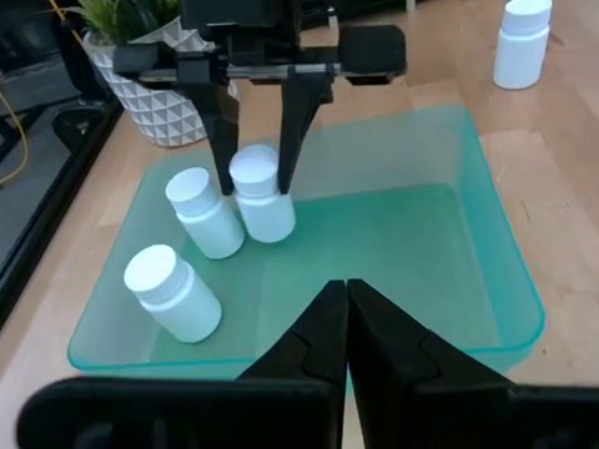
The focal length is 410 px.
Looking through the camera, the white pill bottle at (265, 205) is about 28 centimetres away.
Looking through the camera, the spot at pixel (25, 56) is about 300 centimetres away.
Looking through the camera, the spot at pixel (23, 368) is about 31 centimetres away.
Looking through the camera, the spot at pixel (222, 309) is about 30 centimetres away.
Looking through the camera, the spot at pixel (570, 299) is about 25 centimetres away.
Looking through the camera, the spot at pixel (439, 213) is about 31 centimetres away.
